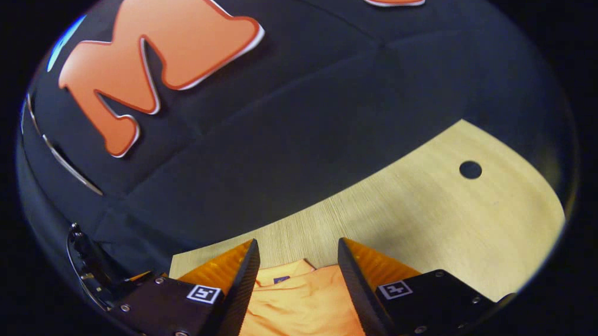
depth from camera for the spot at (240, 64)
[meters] 0.199 meters.
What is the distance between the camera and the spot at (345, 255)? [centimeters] 11.4 centimeters.
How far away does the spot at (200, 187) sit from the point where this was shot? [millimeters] 334 millimeters.
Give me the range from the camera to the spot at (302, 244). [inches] 14.7 inches.
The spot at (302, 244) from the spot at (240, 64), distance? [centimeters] 38.5 centimeters.
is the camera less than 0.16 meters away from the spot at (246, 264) Yes.
